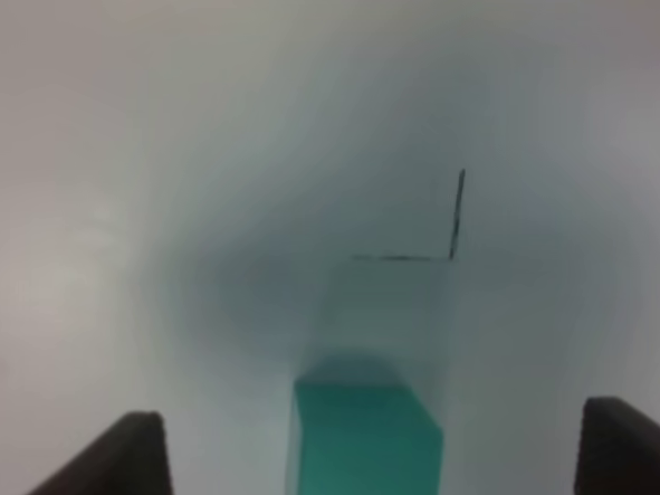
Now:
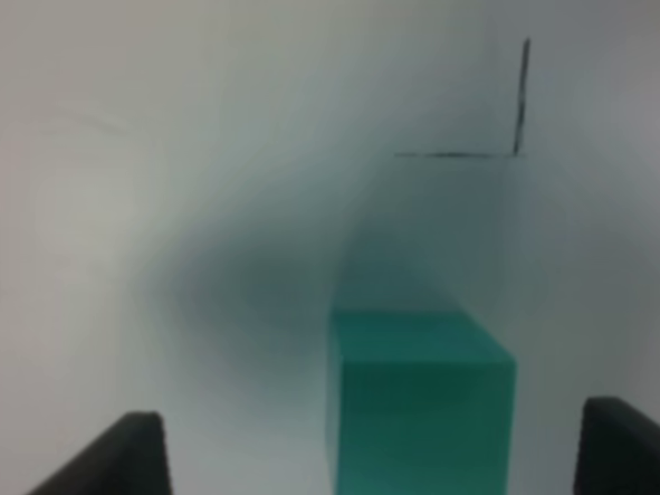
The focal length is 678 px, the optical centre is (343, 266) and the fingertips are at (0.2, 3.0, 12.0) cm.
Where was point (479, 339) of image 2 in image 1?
[416, 412]
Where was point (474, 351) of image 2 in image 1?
[410, 423]
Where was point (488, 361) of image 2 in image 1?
[421, 432]
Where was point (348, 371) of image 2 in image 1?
[309, 439]
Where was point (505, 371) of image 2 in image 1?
[434, 440]
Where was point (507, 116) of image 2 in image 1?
[444, 229]
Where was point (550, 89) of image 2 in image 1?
[479, 209]
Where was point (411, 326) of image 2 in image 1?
[361, 398]
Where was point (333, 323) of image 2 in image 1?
[296, 393]
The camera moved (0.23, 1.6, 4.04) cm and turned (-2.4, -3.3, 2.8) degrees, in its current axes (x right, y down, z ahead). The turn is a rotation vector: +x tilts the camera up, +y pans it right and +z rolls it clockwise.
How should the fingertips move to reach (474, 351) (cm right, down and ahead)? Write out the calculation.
Match in image 1: (410, 423)
Lens distortion: small
Without the rotation = (410, 423) rotated by (2.4, 3.3, -2.8) degrees = (456, 390)
Disparity in y = 390 - 351 = 39 px
Pixels from centre = 390 - 266 = 124 px
Depth = (focal length * move down - pixels from centre * move ahead) / disparity = (678 * 1.6 - 124 * 4.04) / 39 = (1084.8 - 500.96) / 39 = 583.84 / 39 = 15.0 cm
Right of the camera = (x - centre x) * depth / focal length = (474 - 343) * 15.0 / 678 = 2.9 cm
Down from the camera = (y - centre y) * depth / focal length = (351 - 266) * 15.0 / 678 = 1.9 cm
Offset = (right, down, depth) - fingertips = (2.9, 1.9, 15.0) - (0.2, 3.0, 12.0) = (2.7, -1.1, 3.0) cm
Is that point where the fingertips would close? no
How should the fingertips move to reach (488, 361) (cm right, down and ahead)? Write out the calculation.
Match in image 1: (421, 432)
Lens distortion: small
Without the rotation = (421, 432) rotated by (2.4, 3.3, -2.8) degrees = (467, 399)
Disparity in y = 399 - 361 = 38 px
Pixels from centre = 399 - 266 = 133 px
Depth = (focal length * move down - pixels from centre * move ahead) / disparity = (678 * 1.6 - 133 * 4.04) / 38 = (1084.8 - 537.32) / 38 = 547.48 / 38 = 14.4 cm
Right of the camera = (x - centre x) * depth / focal length = (488 - 343) * 14.4 / 678 = 3.1 cm
Down from the camera = (y - centre y) * depth / focal length = (361 - 266) * 14.4 / 678 = 2.0 cm
Offset = (right, down, depth) - fingertips = (3.1, 2.0, 14.4) - (0.2, 3.0, 12.0) = (2.9, -1.0, 2.4) cm
Is that point where the fingertips would close? no
